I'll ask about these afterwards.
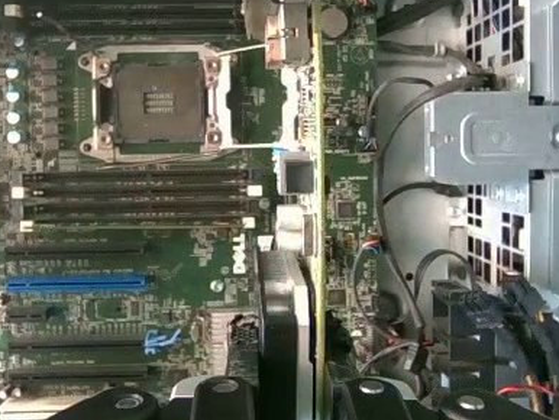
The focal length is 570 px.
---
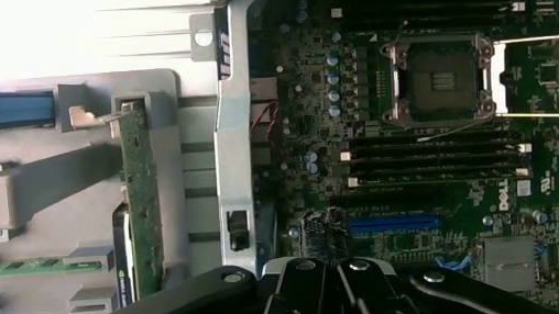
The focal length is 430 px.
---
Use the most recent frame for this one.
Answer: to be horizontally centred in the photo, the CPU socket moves left.
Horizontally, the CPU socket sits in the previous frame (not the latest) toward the left.
